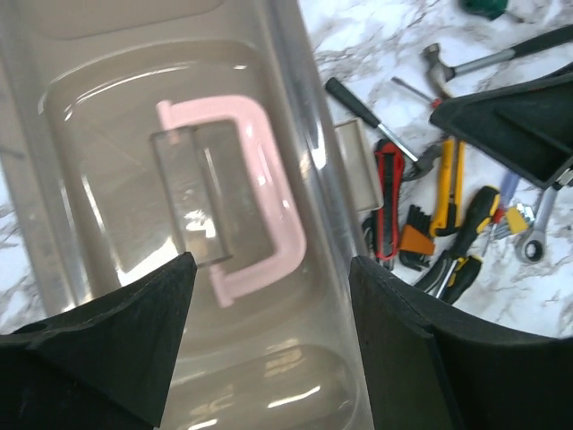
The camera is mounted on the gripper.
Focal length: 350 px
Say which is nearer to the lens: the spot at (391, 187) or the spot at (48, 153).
The spot at (48, 153).
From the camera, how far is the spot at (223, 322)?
20.4 centimeters.
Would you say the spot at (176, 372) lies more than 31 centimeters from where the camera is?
Nope.
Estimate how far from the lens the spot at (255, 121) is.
20.4 centimeters.
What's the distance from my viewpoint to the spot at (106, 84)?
19.3 centimeters.
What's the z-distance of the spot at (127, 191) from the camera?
19.7 centimeters.
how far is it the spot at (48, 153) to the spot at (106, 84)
5.0 centimeters.
